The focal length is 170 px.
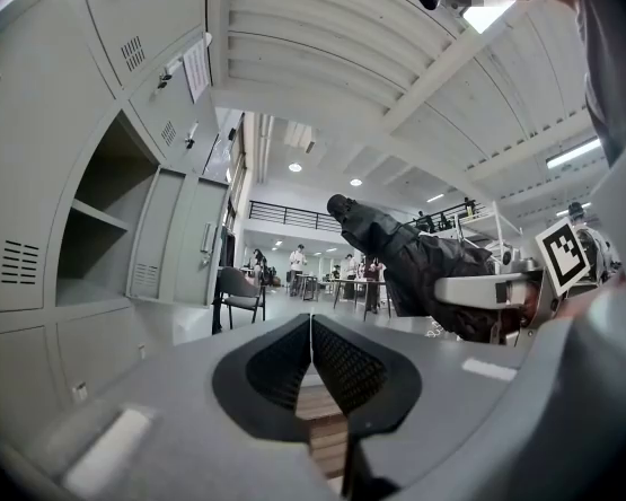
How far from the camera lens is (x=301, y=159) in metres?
5.127

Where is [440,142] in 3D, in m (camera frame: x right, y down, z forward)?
(1.785, -1.448, 1.754)

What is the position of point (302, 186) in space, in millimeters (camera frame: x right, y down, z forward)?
(-354, -2223, 5650)

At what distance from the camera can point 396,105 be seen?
1353mm

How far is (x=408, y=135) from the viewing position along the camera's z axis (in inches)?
69.53

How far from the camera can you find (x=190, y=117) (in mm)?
456

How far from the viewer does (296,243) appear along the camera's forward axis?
18.167 feet

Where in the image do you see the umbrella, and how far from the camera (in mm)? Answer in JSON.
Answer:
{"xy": [425, 263], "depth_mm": 166}

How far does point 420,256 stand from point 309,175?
19.424 feet

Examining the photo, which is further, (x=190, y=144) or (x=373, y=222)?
(x=190, y=144)

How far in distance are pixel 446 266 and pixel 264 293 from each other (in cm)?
187.6

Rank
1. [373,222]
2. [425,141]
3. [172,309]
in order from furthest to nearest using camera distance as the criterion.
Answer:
[425,141] > [172,309] > [373,222]

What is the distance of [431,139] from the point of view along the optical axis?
1.741m

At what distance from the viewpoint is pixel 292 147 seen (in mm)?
4935

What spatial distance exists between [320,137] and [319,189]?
1.811 metres

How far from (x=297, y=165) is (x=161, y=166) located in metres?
5.444

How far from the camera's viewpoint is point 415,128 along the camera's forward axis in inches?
64.02

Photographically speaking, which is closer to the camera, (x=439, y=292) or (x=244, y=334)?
(x=244, y=334)
